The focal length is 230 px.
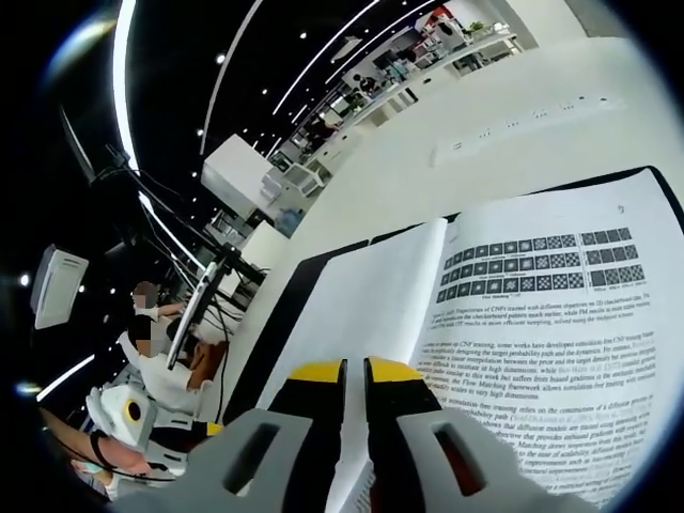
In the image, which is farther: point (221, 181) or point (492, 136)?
point (221, 181)

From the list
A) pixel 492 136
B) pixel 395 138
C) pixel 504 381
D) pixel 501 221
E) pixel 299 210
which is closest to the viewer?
pixel 504 381

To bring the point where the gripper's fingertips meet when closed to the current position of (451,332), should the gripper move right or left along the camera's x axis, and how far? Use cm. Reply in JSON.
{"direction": "right", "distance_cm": 4.9}

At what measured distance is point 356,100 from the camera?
4.179 m

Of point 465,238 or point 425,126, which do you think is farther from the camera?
point 425,126

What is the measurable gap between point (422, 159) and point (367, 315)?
252 mm

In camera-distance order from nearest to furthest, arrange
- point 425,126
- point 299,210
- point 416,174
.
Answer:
point 416,174 < point 425,126 < point 299,210

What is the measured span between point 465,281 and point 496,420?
8.0cm

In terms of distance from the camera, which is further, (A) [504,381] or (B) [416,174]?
(B) [416,174]

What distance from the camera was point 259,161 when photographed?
4.074 meters

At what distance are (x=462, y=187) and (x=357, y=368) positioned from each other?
0.187 m

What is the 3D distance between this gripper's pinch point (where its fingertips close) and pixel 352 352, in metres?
0.037

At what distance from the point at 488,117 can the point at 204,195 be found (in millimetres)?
5436

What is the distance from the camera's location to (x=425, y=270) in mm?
152

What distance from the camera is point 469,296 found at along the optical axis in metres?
0.111

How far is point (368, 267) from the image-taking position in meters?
0.224

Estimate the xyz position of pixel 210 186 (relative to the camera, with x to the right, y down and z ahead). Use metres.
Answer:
(-3.040, -1.619, 4.007)

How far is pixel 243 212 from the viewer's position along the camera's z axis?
424.9 centimetres

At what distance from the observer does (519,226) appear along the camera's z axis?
0.108 meters

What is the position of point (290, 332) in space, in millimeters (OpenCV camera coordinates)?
(-75, 89, 265)

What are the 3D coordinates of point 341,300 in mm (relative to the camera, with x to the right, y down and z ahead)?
(-9, 40, 223)

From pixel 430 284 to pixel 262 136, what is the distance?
576.1 cm

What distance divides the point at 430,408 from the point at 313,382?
45 mm

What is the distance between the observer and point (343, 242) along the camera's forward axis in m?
0.322

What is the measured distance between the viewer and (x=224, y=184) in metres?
3.755

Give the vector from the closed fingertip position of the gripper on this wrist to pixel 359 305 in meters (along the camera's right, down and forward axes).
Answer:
(0.004, -0.024, 0.069)

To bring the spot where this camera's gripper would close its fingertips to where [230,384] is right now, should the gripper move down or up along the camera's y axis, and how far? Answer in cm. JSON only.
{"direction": "down", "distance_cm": 15.2}
